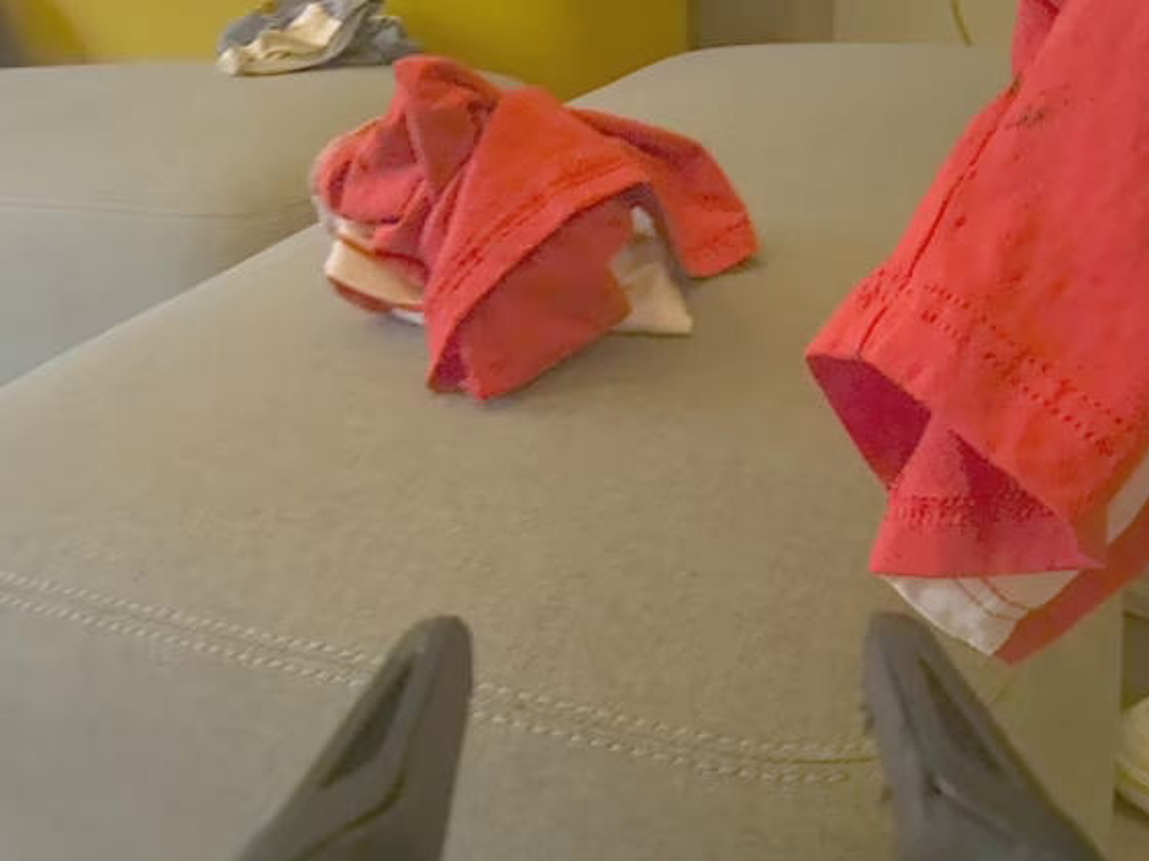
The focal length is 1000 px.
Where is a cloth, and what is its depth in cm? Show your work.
Position in the image: (488, 190)
Edge pixels: (396, 90), (621, 324)
Size in pixels = sqrt((621 - 396)^2 + (324 - 90)^2) = 325 px
Actual size: about 12.0 cm
Distance from the camera = focal length * actual size / size in pixels = 1000 * 12.0 / 325 = 36.9 cm
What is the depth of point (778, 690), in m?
0.302
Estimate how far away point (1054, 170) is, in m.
0.173
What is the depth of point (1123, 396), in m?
0.169
